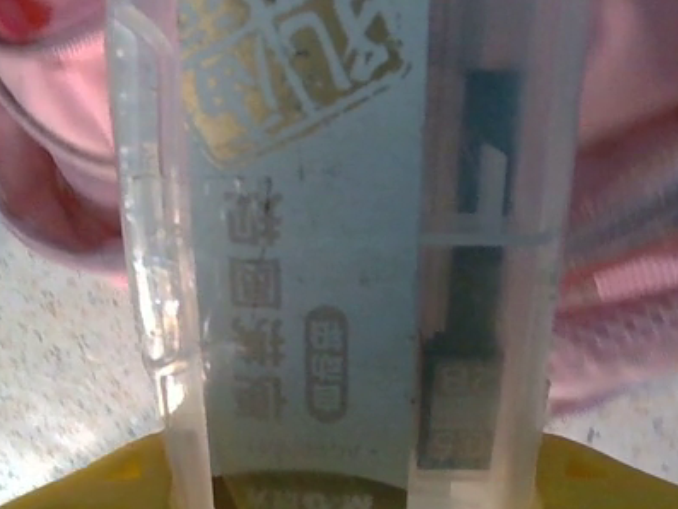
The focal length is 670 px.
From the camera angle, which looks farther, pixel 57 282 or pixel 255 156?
pixel 57 282

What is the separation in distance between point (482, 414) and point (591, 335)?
0.394 feet

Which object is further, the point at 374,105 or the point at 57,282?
the point at 57,282

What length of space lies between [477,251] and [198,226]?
29 mm

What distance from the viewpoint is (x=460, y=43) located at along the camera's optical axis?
0.206 ft

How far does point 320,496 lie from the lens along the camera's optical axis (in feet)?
0.25

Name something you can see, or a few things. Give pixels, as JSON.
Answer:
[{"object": "clear case", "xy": [347, 154]}]

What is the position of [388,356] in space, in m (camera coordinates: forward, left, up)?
(0.071, -0.005, -0.011)

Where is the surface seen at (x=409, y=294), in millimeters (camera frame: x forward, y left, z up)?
(70, -7, -4)

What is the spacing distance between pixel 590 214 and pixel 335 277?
13.5cm

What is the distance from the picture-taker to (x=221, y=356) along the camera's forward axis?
0.241ft

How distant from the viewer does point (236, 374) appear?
2.90 inches

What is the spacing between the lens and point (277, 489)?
3.00 inches

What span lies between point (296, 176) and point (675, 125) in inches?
5.89

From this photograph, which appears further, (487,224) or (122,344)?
(122,344)

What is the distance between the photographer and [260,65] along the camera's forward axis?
0.208 ft

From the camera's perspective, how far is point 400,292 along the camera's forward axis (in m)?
0.07

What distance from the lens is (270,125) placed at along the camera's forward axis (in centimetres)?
6.6
